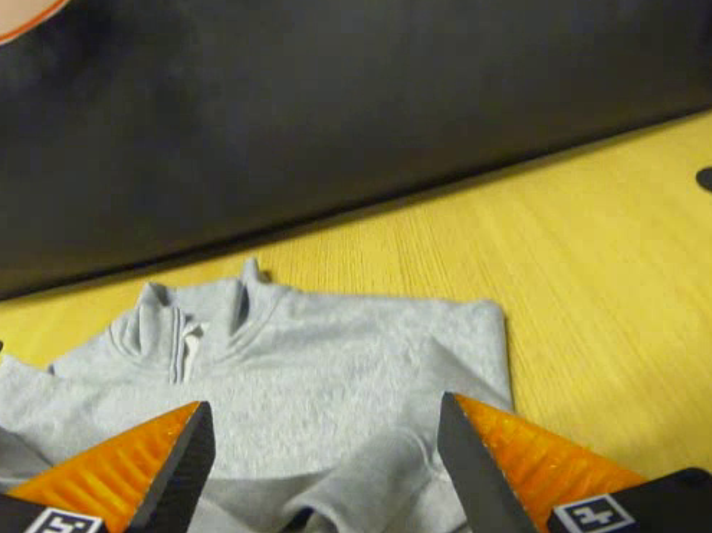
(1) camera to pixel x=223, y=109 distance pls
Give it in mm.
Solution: Maybe 384 millimeters.
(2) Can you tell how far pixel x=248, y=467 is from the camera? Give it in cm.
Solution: I'd say 24.0 centimeters.
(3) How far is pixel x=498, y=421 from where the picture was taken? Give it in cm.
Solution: Around 12.9 centimeters.
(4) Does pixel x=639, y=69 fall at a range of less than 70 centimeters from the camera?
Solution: Yes.
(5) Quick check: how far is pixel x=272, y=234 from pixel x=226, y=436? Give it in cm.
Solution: Best guess: 26.5 centimeters.
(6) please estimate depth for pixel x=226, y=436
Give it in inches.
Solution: The depth is 10.3 inches.
